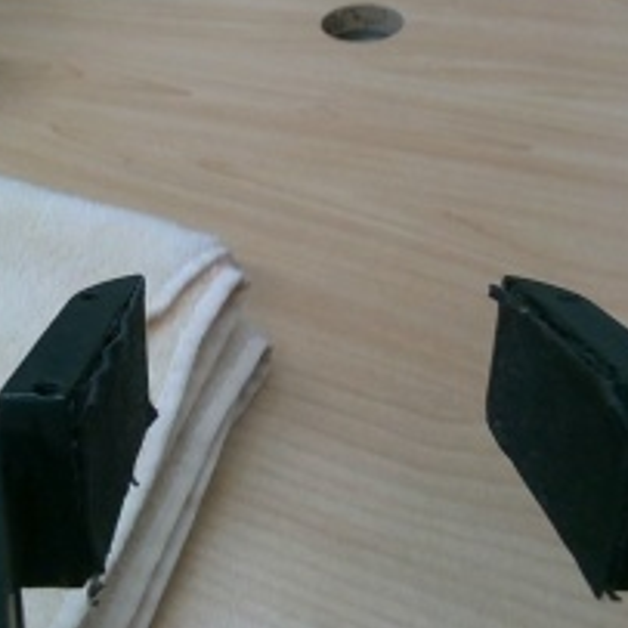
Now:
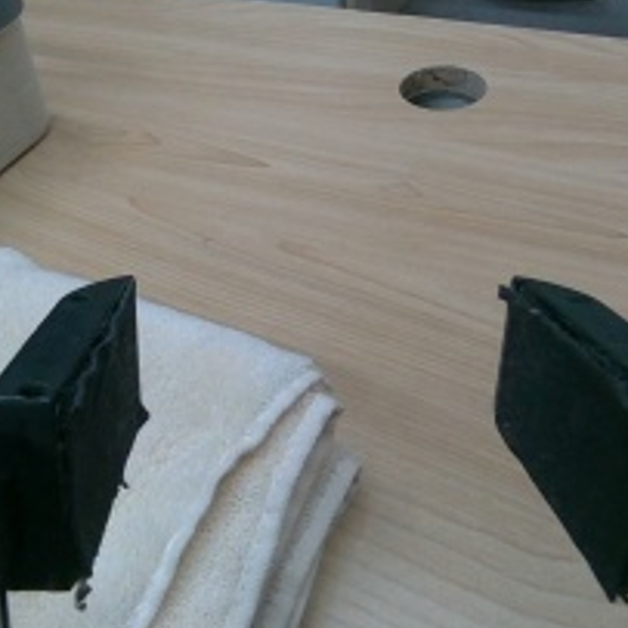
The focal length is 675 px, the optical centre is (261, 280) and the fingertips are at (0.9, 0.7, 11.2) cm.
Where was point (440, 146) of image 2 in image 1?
[358, 74]
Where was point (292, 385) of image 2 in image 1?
[199, 257]
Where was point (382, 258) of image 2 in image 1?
[299, 172]
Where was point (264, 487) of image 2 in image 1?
[169, 348]
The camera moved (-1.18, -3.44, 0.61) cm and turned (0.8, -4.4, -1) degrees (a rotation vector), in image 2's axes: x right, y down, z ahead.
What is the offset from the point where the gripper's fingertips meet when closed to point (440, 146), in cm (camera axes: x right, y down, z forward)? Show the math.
Match in image 1: (358, 74)
Lens distortion: small
With the camera's turn undone = (358, 74) rotated by (-0.8, 4.4, 1) degrees = (415, 84)
Parallax in y = 84 - 146 = -62 px
Pixels from centre = 84 - 280 = -196 px
Depth = (focal length * move down - pixels from centre * move ahead) / parallax = (675 * (-3.44) - (-196) * 0.61) / (-62) = (-2322 - (-119.56)) / (-62) = -2202.44 / (-62) = 35.5 cm
Right of the camera = (x - centre x) * depth / focal length = (440 - 261) * 35.5 / 675 = 9.4 cm
Down from the camera = (y - centre y) * depth / focal length = (146 - 280) * 35.5 / 675 = -7.0 cm
Offset = (right, down, depth) - fingertips = (9.4, -7.0, 35.5) - (0.9, 0.7, 11.2) = (8.5, -7.7, 24.3) cm
Is that point where the fingertips would close? no
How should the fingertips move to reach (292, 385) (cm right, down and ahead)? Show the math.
Match in image 1: (199, 257)
Lens distortion: small
With the camera's turn undone = (199, 257) rotated by (-0.8, 4.4, 1) degrees = (251, 266)
Parallax in y = 266 - 385 = -119 px
Pixels from centre = 266 - 280 = -14 px
Depth = (focal length * move down - pixels from centre * move ahead) / parallax = (675 * (-3.44) - (-14) * 0.61) / (-119) = (-2322 - (-8.54)) / (-119) = -2313.46 / (-119) = 19.4 cm
Right of the camera = (x - centre x) * depth / focal length = (292 - 261) * 19.4 / 675 = 0.9 cm
Down from the camera = (y - centre y) * depth / focal length = (385 - 280) * 19.4 / 675 = 3.0 cm
Offset = (right, down, depth) - fingertips = (0.9, 3.0, 19.4) - (0.9, 0.7, 11.2) = (0.0, 2.3, 8.2) cm
Is that point where the fingertips would close? no
